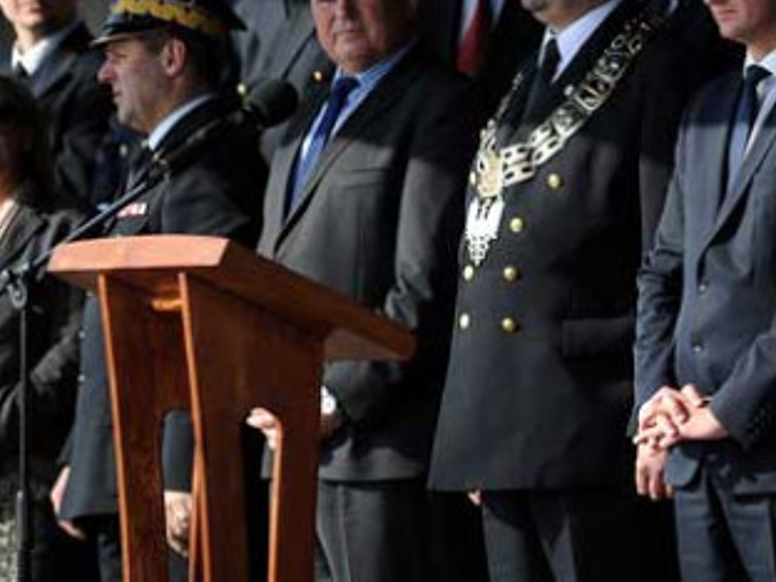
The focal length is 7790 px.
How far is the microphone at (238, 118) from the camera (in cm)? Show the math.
Edge pixels: (148, 165), (299, 96)
True size across the view: about 33.3 cm
Apparent size = sqrt((299 - 148)^2 + (165 - 96)^2) = 166 px
Depth = focal length * true size / apparent size = 7790 * 33.3 / 166 = 1562.7 cm
